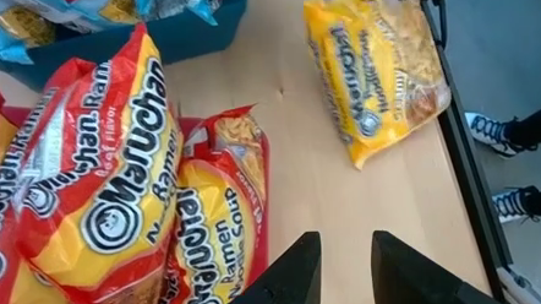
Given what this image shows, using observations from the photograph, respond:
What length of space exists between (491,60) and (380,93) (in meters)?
1.413

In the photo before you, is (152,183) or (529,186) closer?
(152,183)

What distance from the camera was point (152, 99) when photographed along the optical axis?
18.5cm

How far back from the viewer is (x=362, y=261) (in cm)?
31.4

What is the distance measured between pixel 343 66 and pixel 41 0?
0.200 metres

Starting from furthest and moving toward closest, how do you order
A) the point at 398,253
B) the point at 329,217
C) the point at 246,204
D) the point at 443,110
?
the point at 443,110, the point at 329,217, the point at 246,204, the point at 398,253

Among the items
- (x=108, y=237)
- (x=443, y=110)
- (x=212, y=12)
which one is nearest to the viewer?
(x=108, y=237)

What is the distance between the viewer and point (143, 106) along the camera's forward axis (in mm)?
181

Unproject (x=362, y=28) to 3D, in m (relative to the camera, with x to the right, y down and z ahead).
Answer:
(0.073, -0.097, 0.313)

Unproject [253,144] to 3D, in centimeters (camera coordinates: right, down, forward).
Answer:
(-1.0, -0.5, 25.8)

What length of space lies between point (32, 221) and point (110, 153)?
1.86 inches

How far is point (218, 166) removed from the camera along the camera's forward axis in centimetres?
21.9

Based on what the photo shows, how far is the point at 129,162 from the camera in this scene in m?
0.173

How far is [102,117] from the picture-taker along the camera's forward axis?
0.587ft

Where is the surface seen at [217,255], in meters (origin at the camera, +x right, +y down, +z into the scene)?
(-0.028, 0.055, 0.210)

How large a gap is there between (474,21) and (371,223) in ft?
4.933

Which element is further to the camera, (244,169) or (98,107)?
(244,169)

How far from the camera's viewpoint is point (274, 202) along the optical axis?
1.050 ft

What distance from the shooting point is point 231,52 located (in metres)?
0.359

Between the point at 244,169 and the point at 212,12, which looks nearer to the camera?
the point at 244,169

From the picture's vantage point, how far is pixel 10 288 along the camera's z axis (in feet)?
0.565

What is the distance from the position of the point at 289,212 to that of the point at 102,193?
7.06 inches

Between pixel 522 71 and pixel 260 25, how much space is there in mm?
1501
